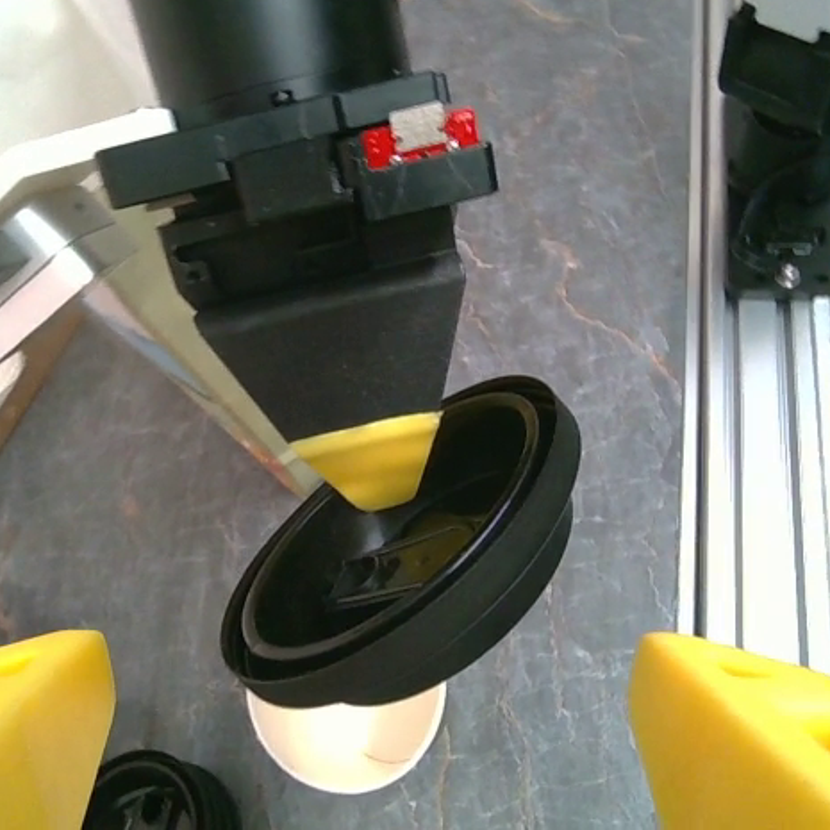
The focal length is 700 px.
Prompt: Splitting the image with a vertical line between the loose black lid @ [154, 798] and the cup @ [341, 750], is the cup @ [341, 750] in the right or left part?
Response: right

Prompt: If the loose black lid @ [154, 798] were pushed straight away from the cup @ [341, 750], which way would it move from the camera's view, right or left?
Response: left

